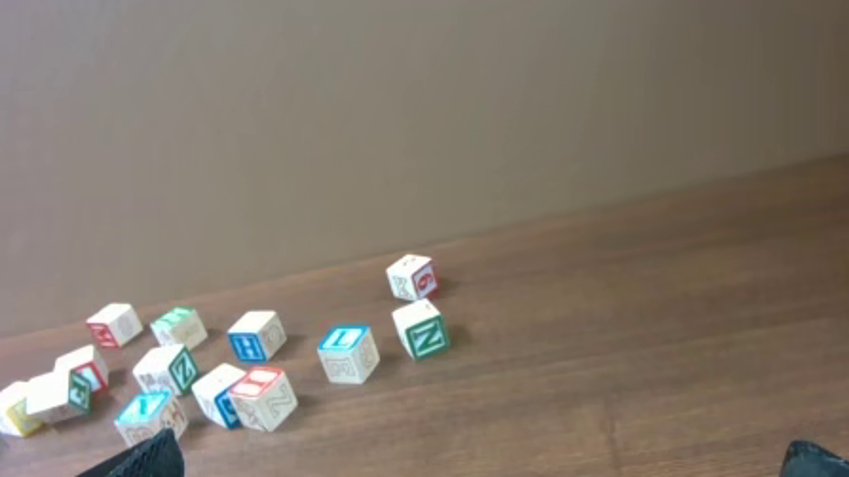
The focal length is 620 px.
Is a small leftward camera yaw a good way to centre the pale wooden cube at (150, 415)? yes
Looking at a transparency of this image from the side where it reads correctly, is the pale wooden cube at (150, 415) to the right or left? left
